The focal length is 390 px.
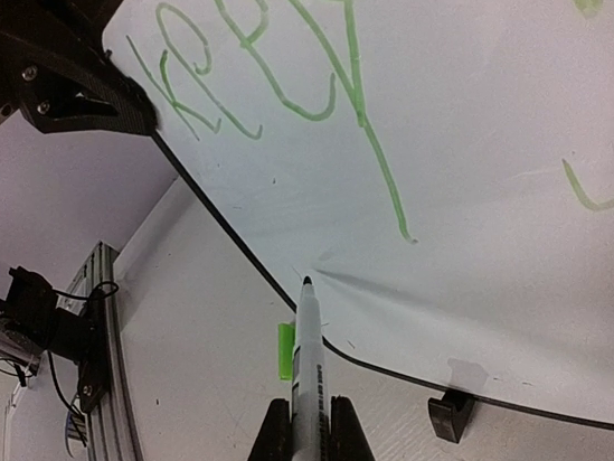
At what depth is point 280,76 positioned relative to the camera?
0.261 ft

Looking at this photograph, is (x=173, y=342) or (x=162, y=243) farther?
(x=162, y=243)

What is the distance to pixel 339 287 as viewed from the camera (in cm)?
14.6

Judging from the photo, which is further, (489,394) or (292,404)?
(489,394)

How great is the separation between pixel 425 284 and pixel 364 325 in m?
0.059

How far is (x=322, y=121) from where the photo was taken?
0.273 ft

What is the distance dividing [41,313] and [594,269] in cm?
50.5

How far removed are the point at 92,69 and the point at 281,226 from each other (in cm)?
8.9

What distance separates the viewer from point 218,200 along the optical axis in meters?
0.151

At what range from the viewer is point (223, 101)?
0.099 m

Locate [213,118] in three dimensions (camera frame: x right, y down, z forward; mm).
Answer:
(-28, -33, 108)

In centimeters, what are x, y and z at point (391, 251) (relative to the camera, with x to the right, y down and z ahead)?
(2.4, 0.6, 10.6)

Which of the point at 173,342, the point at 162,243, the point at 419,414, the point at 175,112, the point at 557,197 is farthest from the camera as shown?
the point at 162,243

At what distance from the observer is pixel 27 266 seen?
55.8 cm

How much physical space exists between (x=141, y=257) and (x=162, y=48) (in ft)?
1.573

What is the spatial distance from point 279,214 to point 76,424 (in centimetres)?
47.7

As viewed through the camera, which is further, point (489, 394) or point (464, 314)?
point (489, 394)

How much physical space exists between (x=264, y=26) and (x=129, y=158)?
556 millimetres

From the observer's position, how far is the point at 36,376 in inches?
23.56

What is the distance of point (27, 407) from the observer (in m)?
0.569

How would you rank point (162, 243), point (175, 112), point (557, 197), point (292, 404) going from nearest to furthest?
point (557, 197) → point (292, 404) → point (175, 112) → point (162, 243)

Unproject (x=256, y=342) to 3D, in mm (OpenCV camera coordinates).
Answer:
(-40, 89, 295)

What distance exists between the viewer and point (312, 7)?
2.42 inches
